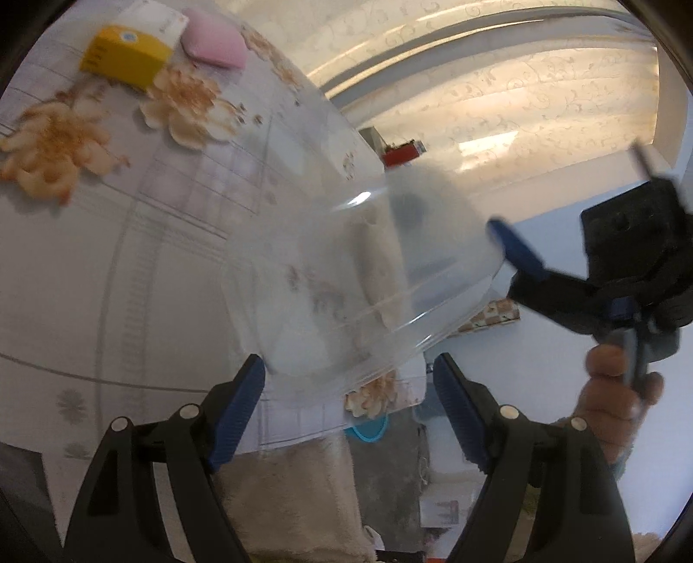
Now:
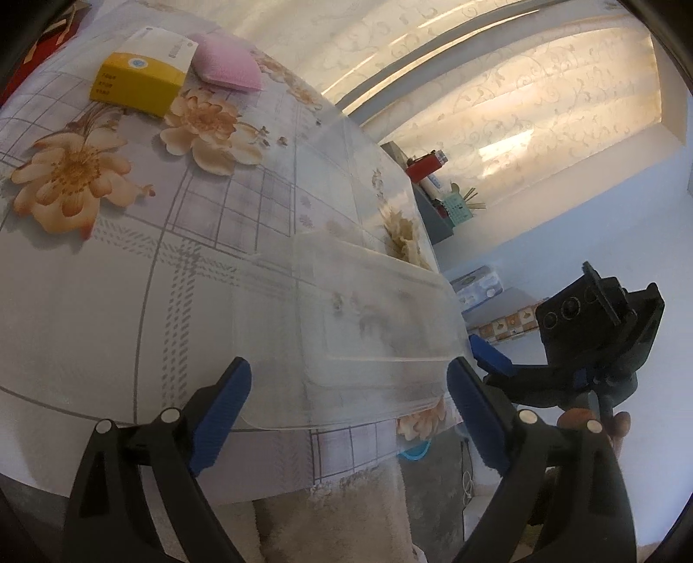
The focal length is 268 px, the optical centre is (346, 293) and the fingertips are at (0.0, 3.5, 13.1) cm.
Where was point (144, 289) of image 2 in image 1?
[113, 254]
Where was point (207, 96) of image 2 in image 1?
[191, 71]
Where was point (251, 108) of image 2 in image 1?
[232, 85]
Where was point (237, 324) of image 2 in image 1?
[196, 291]
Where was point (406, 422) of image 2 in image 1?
[354, 399]
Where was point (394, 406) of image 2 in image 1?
[342, 382]
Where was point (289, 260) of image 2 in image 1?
[251, 235]
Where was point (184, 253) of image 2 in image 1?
[153, 222]
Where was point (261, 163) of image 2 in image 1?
[233, 140]
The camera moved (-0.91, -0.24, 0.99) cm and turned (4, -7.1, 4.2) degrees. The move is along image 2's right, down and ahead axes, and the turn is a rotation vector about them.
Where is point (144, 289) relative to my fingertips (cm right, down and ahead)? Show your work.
In image 1: (113, 254)
Lens distortion: too large to triangulate
Depth by eye ≈ 9.9 cm
Right of the camera ≈ -9.4 cm
Down from the camera ≈ -0.2 cm
From the fingertips = (right, down, depth) - fingertips = (-9.4, -0.2, 9.9) - (0.0, 3.5, 13.1) = (-9.4, -3.7, -3.2) cm
Between the fingers? no
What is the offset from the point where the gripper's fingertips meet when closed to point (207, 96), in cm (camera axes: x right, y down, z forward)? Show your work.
In image 1: (191, 71)
Lens distortion: too large to triangulate
Depth by eye ≈ 17.5 cm
Right of the camera ≈ -13.1 cm
Down from the camera ≈ -18.5 cm
From the fingertips = (right, down, depth) - fingertips = (-13.1, -18.5, 17.5) - (0.0, 3.5, 13.1) = (-13.1, -22.0, 4.4) cm
Between the fingers? no
